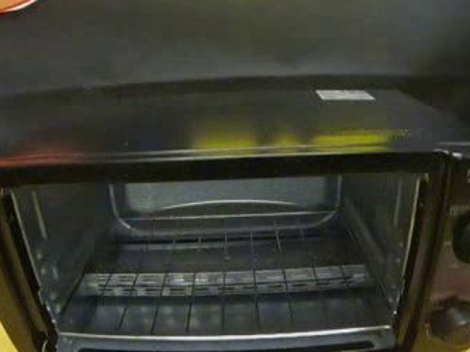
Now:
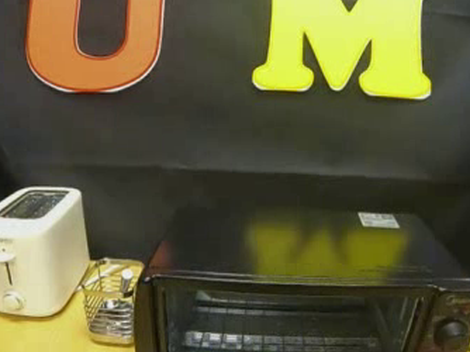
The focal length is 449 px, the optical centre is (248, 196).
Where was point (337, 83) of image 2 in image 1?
out of view
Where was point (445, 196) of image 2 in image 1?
[431, 92]
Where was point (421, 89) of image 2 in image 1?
out of view
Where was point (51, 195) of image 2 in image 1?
out of view
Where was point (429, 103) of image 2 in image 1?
out of view
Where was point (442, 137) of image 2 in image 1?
[417, 25]
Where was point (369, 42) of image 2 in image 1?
out of view
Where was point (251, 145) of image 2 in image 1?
[181, 50]
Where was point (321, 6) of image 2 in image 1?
out of view
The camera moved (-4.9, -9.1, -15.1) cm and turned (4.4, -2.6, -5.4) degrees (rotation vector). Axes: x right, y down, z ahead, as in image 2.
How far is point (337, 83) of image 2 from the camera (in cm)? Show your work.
Same point in image 1: out of view, so can't triangulate
Depth by eye ≈ 73.7 cm
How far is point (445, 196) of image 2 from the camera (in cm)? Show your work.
Same point in image 1: (431, 92)
Lens distortion: too large to triangulate
Depth by eye ≈ 77.3 cm
